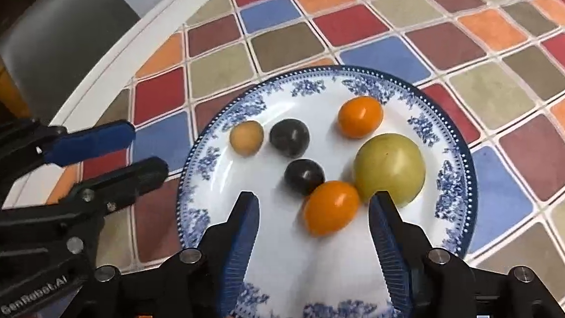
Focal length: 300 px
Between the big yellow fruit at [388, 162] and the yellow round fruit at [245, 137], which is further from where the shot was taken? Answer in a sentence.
That would be the yellow round fruit.
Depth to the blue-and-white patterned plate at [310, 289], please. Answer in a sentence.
I'd estimate 0.17 metres.
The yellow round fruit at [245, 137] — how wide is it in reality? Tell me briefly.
About 0.03 metres.
